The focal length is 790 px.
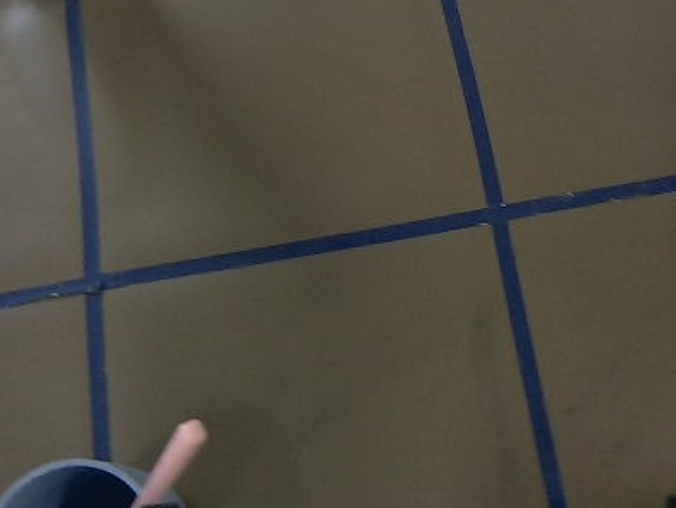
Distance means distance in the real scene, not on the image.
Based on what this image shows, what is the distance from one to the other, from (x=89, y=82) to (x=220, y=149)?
98 millimetres

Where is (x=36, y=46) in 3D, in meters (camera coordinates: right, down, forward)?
(-0.195, -0.134, 0.514)

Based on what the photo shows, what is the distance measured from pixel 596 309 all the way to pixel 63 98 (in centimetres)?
35.1

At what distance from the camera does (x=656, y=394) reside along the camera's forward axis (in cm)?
43.7

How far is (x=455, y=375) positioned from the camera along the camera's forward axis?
0.447 m

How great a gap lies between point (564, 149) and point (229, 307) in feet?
0.727

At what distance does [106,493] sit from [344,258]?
0.181 meters

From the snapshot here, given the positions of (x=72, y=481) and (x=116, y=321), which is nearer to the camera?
(x=72, y=481)

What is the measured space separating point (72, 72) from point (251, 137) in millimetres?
125

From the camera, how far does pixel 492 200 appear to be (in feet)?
1.540

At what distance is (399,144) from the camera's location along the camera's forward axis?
0.482 metres

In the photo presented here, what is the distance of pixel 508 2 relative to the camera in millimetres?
499

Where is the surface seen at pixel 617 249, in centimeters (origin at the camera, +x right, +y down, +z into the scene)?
(16.3, -0.2, 45.7)

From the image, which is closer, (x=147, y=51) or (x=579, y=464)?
(x=579, y=464)

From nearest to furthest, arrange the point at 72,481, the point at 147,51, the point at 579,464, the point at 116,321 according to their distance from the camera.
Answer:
the point at 72,481, the point at 579,464, the point at 116,321, the point at 147,51

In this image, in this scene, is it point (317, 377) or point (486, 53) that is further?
point (486, 53)

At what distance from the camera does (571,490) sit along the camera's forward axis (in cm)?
42.9

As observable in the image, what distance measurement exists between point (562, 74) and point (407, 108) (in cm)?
9.9

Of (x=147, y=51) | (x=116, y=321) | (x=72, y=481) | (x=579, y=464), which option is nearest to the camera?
(x=72, y=481)

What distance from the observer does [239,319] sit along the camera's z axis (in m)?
0.463

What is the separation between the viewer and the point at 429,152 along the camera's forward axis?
47.9cm

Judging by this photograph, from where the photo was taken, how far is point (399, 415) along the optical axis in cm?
44.4

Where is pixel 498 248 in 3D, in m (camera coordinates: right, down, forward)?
(0.094, -0.004, 0.462)
